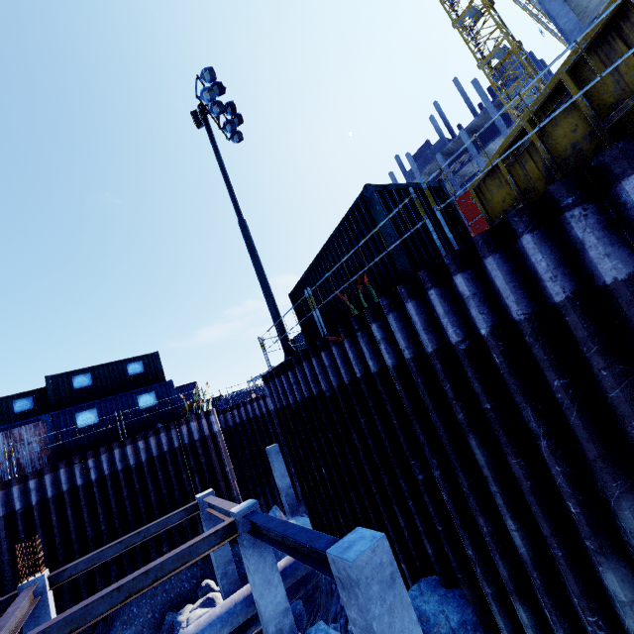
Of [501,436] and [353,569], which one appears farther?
[501,436]

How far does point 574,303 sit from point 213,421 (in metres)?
17.2

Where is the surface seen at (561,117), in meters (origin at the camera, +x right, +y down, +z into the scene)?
(3.56, -2.91, 4.62)

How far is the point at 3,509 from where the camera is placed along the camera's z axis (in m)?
12.5

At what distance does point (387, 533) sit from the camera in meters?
7.24

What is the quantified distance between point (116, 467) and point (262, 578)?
1067cm

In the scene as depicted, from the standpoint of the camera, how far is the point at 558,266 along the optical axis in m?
3.71

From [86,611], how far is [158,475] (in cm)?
976

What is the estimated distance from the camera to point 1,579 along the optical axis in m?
11.9

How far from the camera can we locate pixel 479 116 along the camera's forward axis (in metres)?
40.8

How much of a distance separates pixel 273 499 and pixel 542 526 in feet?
66.2

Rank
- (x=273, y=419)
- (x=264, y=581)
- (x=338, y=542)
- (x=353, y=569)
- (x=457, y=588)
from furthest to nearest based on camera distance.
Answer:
(x=273, y=419), (x=264, y=581), (x=457, y=588), (x=338, y=542), (x=353, y=569)

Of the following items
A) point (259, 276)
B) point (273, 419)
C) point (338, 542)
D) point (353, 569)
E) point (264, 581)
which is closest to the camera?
point (353, 569)

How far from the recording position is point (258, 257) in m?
11.7

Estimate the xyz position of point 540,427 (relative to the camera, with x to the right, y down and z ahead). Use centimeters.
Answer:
(292, 144, 414)

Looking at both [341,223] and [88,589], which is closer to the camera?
[341,223]

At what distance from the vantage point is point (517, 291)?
4.09m

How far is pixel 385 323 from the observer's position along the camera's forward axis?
615 centimetres

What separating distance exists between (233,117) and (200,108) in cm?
142

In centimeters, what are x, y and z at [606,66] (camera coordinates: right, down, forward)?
(357, -308, 390)

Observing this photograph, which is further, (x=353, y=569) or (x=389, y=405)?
(x=389, y=405)

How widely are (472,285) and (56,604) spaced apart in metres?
18.5

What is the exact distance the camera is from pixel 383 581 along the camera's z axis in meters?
3.93
